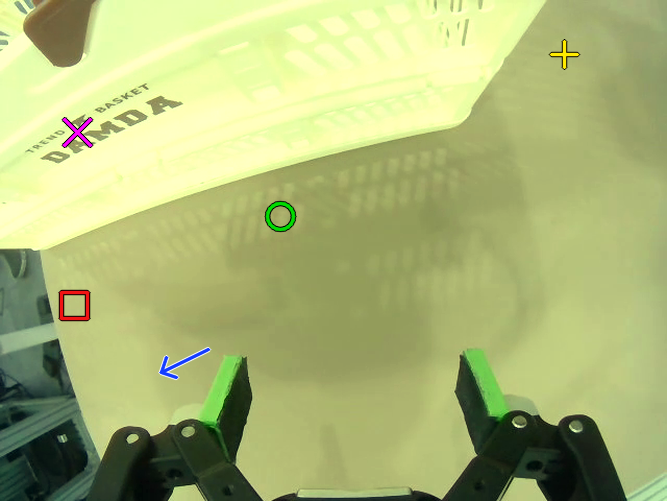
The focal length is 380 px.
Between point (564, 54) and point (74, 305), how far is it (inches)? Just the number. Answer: 18.0
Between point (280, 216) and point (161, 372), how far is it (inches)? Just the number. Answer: 6.0
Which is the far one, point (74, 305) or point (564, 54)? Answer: point (74, 305)
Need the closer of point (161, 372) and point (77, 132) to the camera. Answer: point (77, 132)
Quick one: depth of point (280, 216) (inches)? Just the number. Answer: 10.0
